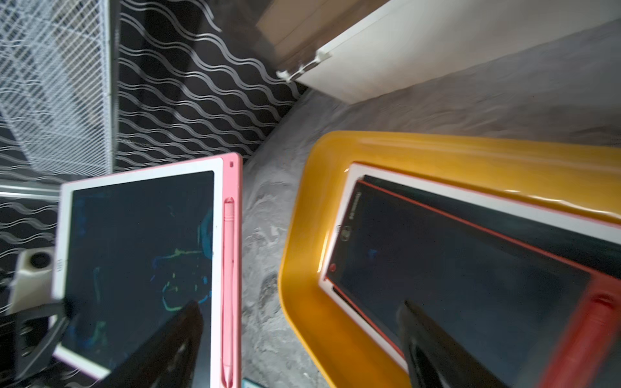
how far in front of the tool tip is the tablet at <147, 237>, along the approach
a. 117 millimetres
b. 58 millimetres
a
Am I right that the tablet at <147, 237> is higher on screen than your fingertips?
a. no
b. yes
b
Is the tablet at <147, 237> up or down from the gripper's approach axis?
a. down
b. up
a
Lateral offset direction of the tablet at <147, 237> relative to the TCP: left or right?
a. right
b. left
b
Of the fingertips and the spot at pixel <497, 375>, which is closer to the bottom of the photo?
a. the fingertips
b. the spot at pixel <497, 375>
b
